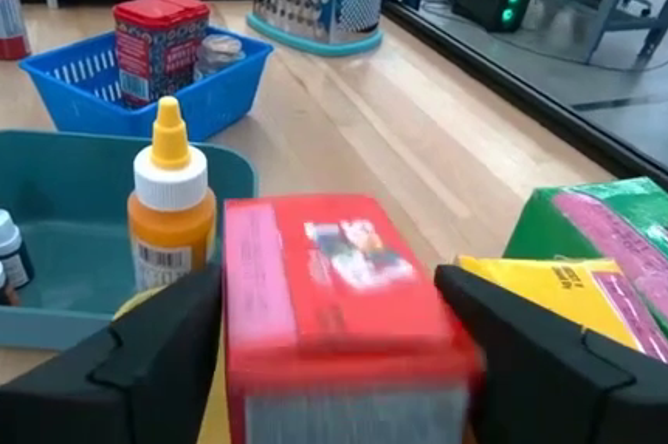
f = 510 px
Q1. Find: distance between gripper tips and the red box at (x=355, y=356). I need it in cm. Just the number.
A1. 2.6

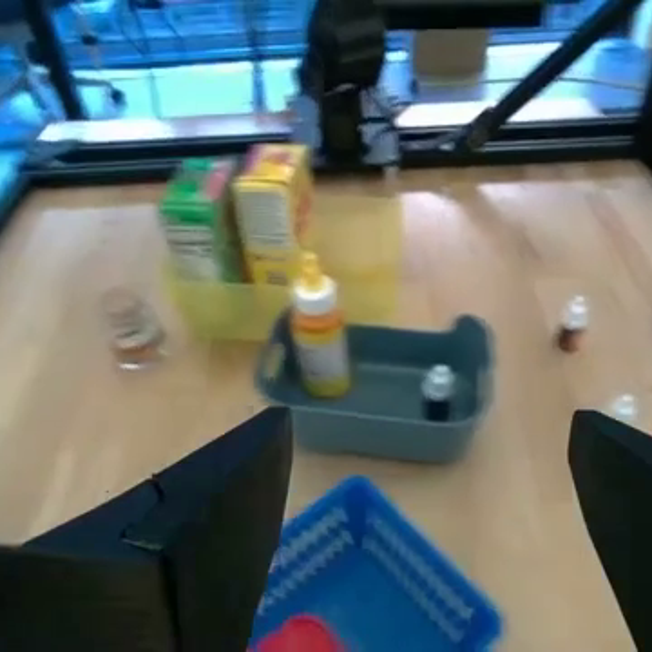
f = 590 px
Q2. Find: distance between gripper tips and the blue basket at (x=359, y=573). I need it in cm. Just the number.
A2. 26.6

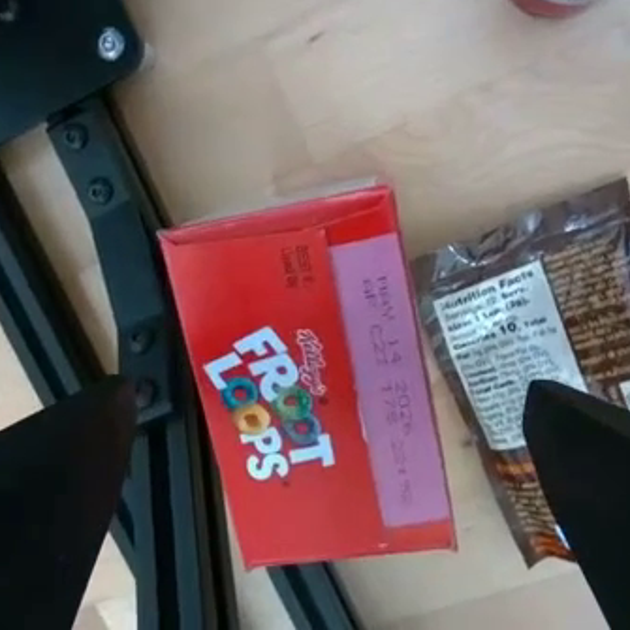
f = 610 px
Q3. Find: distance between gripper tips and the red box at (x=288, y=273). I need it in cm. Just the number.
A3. 2.4

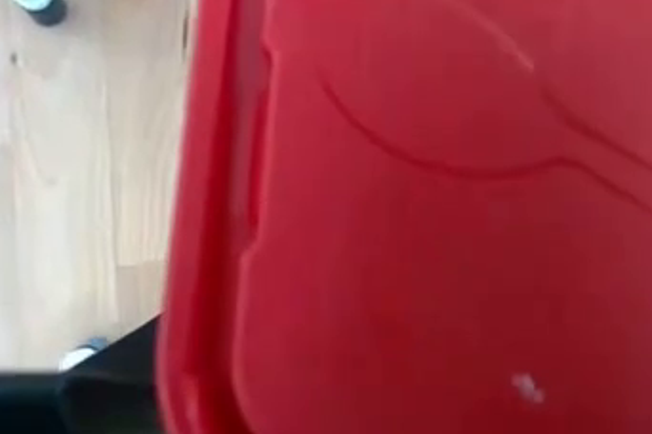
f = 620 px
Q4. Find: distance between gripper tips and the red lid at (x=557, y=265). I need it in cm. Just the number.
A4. 5.7

